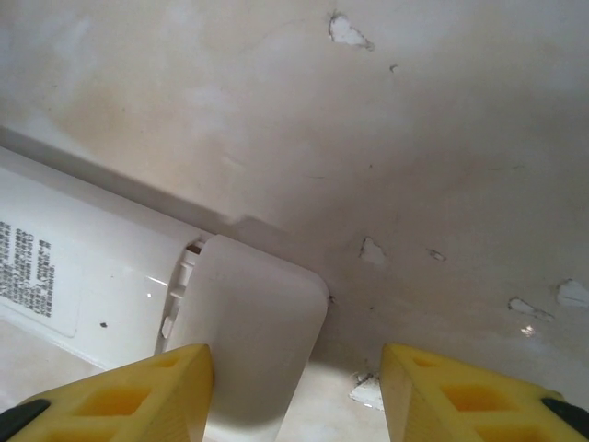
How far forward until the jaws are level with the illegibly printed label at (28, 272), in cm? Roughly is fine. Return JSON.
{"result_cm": 2}
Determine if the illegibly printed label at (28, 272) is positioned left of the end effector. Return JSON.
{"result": true}
